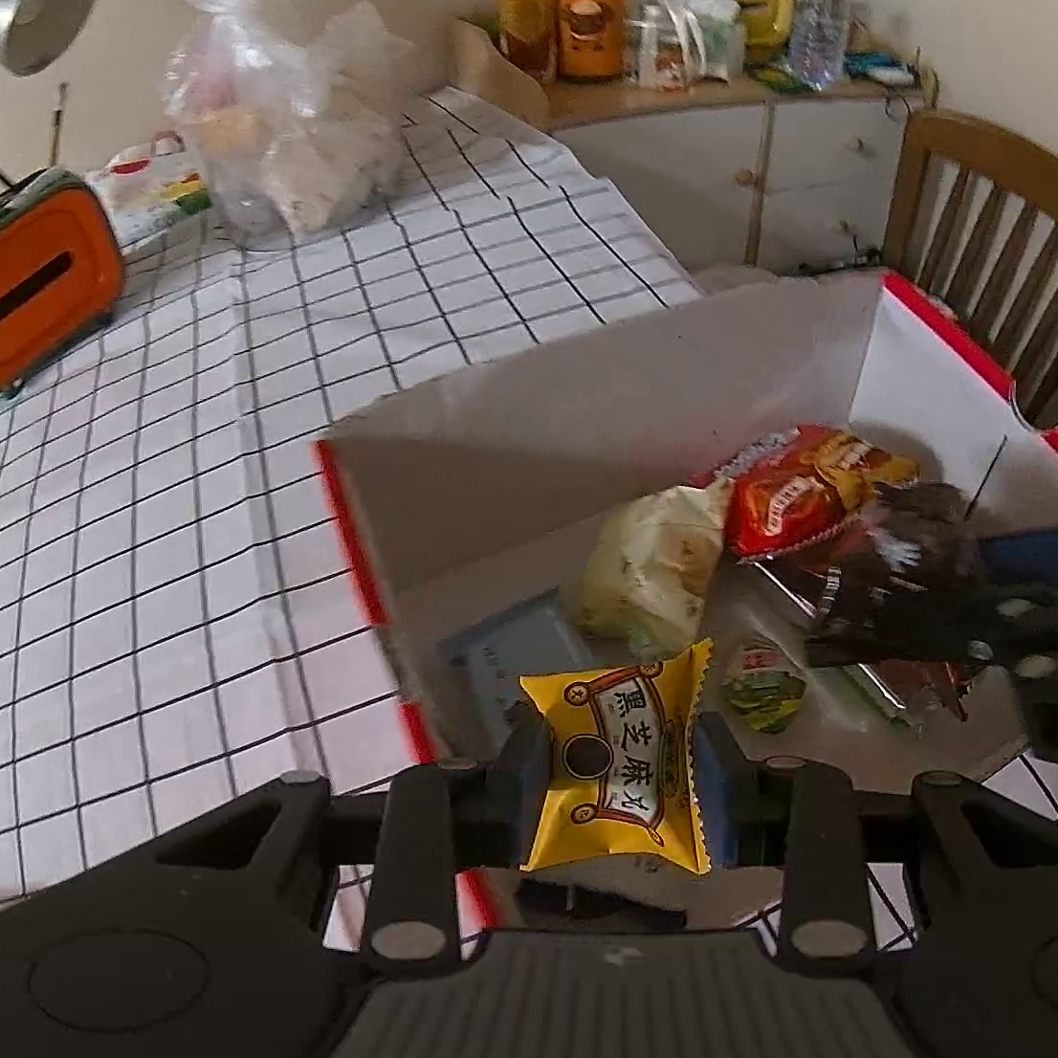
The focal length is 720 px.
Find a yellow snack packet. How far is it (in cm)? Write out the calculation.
Pixel: (617, 764)
Endpoints: (613, 668), (614, 856)
Apparent span = sqrt((614 - 613)^2 + (856 - 668)^2) = 188 px
True span: about 4.1 cm
Depth = focal length * true span / apparent span = 720 * 4.1 / 188 = 15.7 cm
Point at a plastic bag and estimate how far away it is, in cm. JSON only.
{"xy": [282, 143], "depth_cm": 47.9}
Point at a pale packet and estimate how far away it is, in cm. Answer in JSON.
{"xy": [655, 562], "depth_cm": 29.5}
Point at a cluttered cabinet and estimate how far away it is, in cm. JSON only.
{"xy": [723, 36], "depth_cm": 71.3}
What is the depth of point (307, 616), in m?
0.340
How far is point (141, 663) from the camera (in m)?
0.321
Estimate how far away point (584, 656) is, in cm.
30.1
